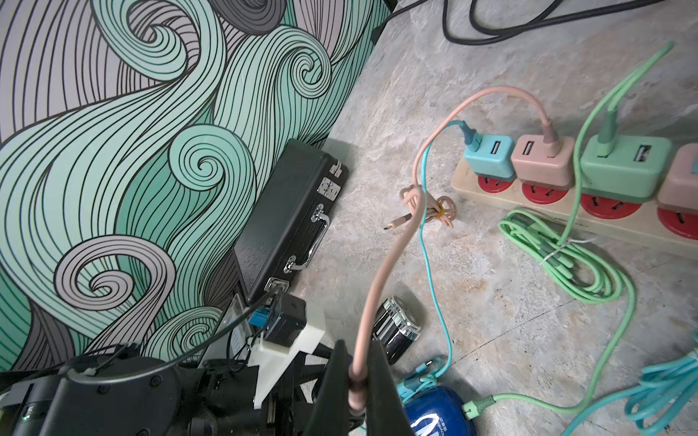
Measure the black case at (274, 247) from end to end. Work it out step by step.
Actual size ≈ 28.8 cm
Endpoints: (247, 301), (324, 152)
Size in the image = √((324 − 247)² + (301 − 152)²) = 168 px
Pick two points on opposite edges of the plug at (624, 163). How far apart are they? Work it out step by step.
Actual size ≈ 4.7 cm
Endpoints: (621, 201), (628, 136)
Size in the image = √((628 − 621)² + (201 − 136)²) = 65 px
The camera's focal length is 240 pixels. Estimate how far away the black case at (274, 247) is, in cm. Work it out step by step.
Depth = focal length × actual size ÷ size in the image = 240 × 28.8 ÷ 168 = 41.1 cm
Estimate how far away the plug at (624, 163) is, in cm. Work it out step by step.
Depth = focal length × actual size ÷ size in the image = 240 × 4.7 ÷ 65 = 17.4 cm
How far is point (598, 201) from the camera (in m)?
0.203
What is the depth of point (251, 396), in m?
0.230
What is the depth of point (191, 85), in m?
0.456
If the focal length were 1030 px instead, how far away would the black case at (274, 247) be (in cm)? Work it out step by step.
Depth = focal length × actual size ÷ size in the image = 1030 × 28.8 ÷ 168 = 176.6 cm
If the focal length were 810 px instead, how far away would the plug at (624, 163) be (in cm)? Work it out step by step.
Depth = focal length × actual size ÷ size in the image = 810 × 4.7 ÷ 65 = 58.6 cm
